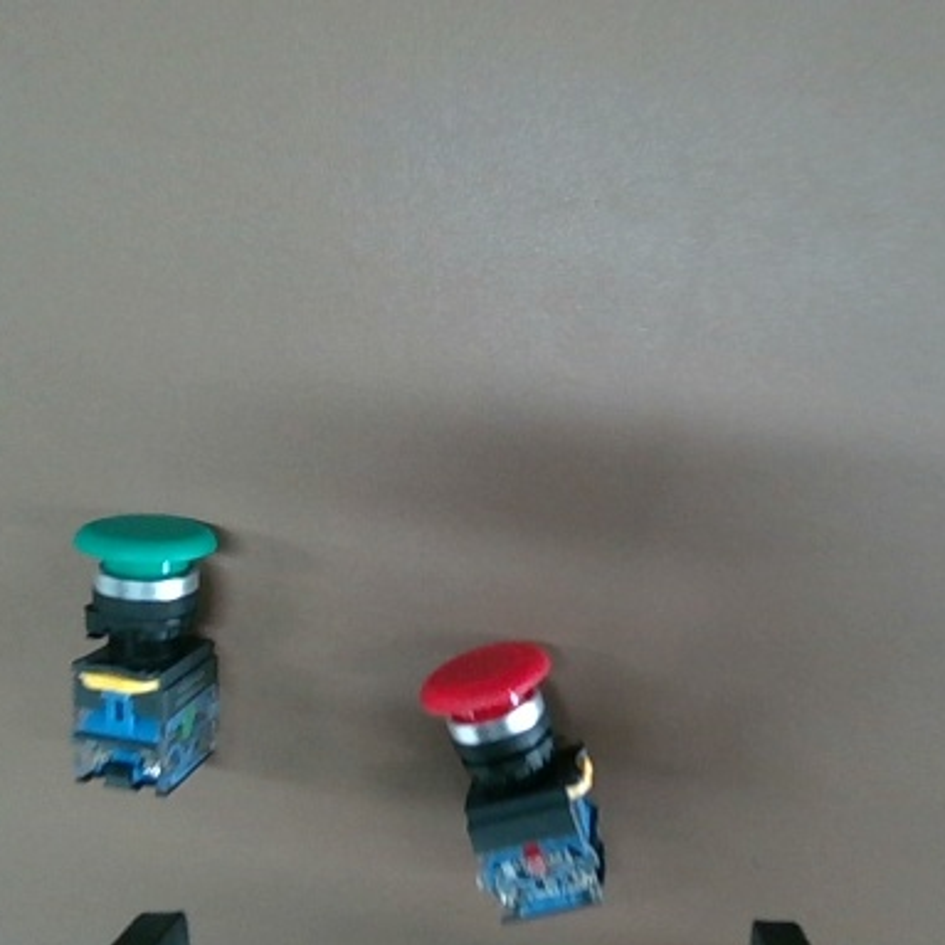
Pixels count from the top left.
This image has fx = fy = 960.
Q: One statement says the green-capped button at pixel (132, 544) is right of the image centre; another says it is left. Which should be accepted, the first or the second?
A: the second
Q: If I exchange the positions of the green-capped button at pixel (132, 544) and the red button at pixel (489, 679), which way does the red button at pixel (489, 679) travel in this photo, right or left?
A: left
